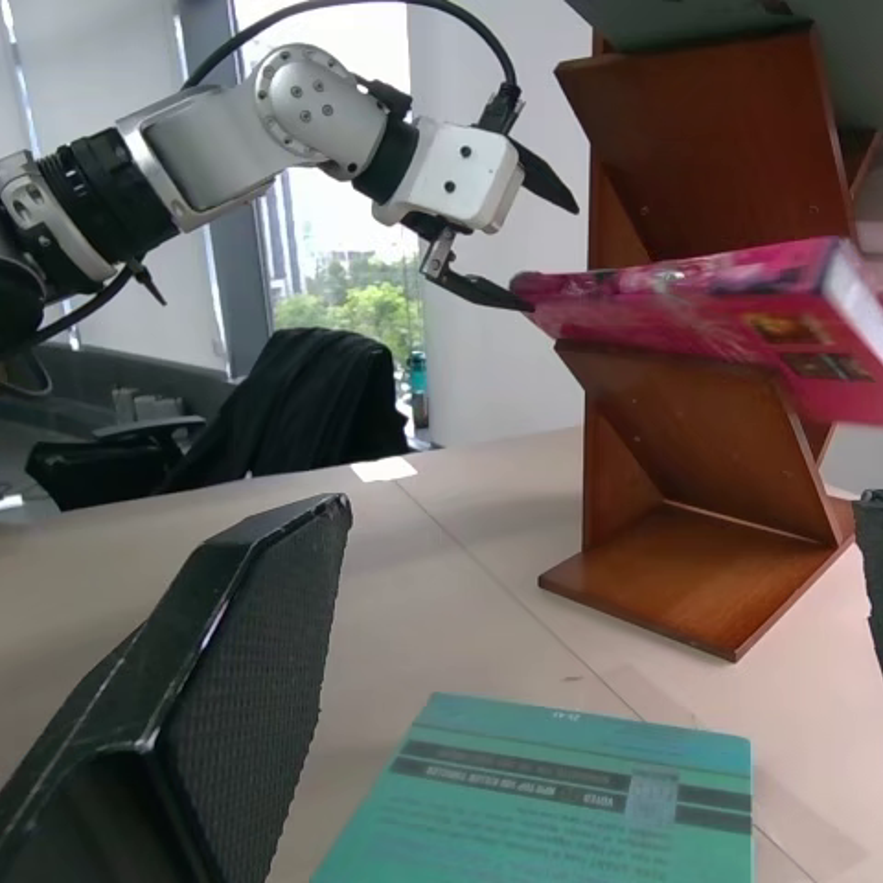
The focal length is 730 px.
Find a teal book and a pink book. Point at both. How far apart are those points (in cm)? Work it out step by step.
Teal book: at (497, 791), depth ≈ 30.0 cm
Pink book: at (791, 308), depth ≈ 31.4 cm
Offset in the image plane ≈ 24.0 cm
Depth offset = 31.4 − 30.0 = 1.4 cm
Straight-line distance = √(offset in the image plane² + depth offset²) = √(24.0² + 1.4²) = 24.0 cm
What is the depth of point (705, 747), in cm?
31.5
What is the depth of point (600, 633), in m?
0.45
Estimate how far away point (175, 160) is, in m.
0.36
